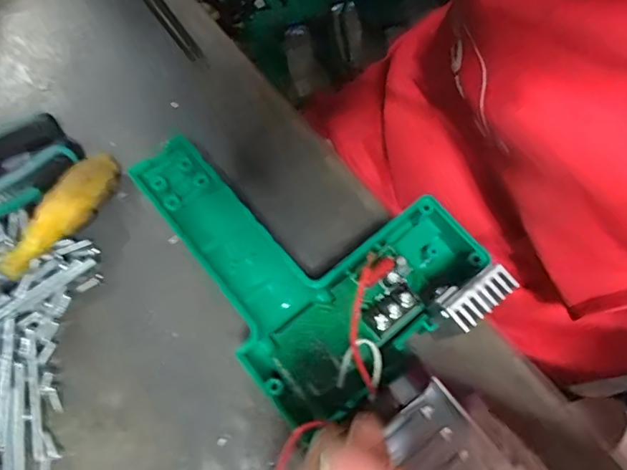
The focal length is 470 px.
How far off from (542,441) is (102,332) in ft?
0.711

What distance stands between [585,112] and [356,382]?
0.156m

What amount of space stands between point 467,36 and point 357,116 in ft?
0.596

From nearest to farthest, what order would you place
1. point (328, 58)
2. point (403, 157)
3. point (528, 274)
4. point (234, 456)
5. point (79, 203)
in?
1. point (234, 456)
2. point (79, 203)
3. point (528, 274)
4. point (403, 157)
5. point (328, 58)

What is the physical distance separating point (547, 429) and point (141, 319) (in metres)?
0.203

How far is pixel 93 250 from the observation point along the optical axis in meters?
0.252

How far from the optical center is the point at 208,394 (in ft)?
0.753

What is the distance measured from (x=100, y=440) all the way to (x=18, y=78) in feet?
0.722

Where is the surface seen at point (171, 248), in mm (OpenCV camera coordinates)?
(-76, 7, 253)

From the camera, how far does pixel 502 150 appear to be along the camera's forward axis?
0.262m

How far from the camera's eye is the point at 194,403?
0.229m

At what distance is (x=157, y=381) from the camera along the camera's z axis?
0.763ft

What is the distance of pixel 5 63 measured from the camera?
295mm

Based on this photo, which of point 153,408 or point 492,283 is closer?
point 492,283

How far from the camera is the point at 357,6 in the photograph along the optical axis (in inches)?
43.87

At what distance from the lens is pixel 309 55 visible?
1.066m

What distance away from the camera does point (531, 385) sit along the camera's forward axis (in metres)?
0.225

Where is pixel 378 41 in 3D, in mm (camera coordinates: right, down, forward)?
(155, -461, 1123)

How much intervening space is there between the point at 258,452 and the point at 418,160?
0.273 m

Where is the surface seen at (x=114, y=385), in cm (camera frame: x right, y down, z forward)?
(-9.8, 7.4, 23.2)

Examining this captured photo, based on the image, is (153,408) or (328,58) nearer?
(153,408)

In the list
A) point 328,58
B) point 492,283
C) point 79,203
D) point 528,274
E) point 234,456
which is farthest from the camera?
point 328,58

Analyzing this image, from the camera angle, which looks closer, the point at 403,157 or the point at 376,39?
the point at 403,157
